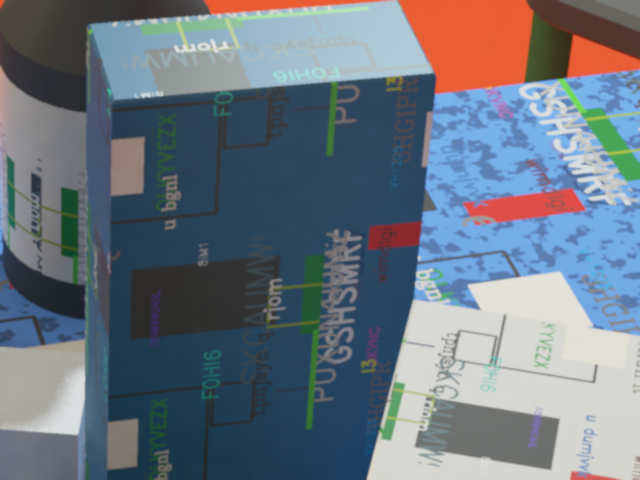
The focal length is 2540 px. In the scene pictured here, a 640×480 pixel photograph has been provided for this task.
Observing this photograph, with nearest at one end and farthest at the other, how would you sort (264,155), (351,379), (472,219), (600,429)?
(600,429)
(264,155)
(351,379)
(472,219)

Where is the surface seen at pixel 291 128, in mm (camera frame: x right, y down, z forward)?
(-7, -29, 665)

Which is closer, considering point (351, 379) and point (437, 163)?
point (351, 379)

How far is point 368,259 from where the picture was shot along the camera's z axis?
69.8 cm

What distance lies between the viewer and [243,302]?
0.696 metres

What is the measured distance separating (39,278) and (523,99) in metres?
0.227

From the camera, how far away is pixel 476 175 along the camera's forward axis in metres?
0.946

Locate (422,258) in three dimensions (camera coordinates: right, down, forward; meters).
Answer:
(0.036, 0.007, 0.903)

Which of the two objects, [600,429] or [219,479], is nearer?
[600,429]

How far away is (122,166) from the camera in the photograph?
659mm

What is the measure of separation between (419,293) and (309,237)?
20.3 centimetres

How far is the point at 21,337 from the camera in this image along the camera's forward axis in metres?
0.854

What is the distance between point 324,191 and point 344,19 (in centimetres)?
4.7

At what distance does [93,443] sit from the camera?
744 mm

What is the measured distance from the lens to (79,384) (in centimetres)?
78.2

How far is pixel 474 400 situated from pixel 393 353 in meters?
0.151

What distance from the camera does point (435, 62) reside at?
2.399m

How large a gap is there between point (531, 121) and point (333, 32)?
1.011 ft

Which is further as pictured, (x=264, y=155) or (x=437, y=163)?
(x=437, y=163)

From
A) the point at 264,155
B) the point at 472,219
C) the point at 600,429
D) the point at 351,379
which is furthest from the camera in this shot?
the point at 472,219

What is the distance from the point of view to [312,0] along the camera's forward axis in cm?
247.6

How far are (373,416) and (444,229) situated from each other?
19.5 cm

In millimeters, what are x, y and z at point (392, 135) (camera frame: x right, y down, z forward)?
(19, -28, 674)
